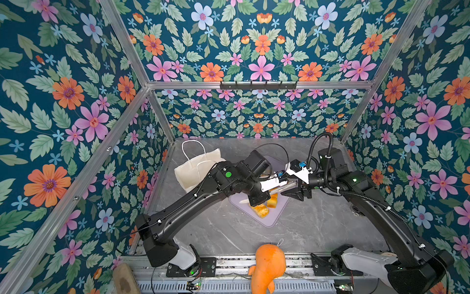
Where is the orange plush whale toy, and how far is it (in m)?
(271, 264), 0.687 m
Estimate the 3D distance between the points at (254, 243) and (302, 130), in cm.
77.5
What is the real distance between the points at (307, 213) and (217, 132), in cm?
75.3
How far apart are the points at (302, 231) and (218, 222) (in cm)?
40.8
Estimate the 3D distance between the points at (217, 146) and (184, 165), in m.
0.443
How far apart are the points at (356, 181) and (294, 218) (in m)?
0.471
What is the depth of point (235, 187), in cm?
45.5
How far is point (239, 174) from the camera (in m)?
0.459
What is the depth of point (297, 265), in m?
0.768
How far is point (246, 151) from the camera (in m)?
1.170
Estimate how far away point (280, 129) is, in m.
1.209
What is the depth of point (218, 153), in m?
0.828
